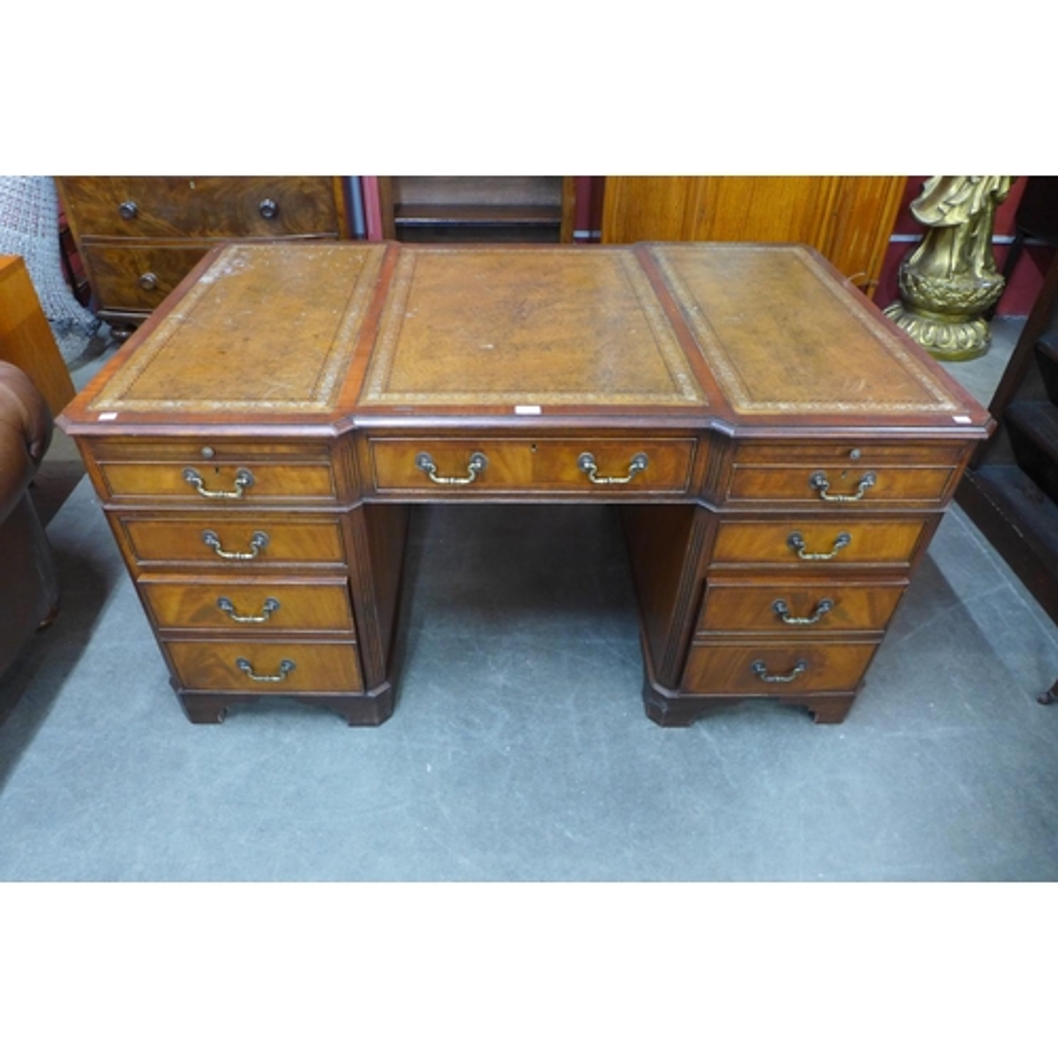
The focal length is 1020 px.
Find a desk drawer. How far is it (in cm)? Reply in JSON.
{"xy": [532, 464], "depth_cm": 156.0}
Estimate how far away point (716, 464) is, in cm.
154.9
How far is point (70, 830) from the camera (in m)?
1.741
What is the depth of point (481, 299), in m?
1.789
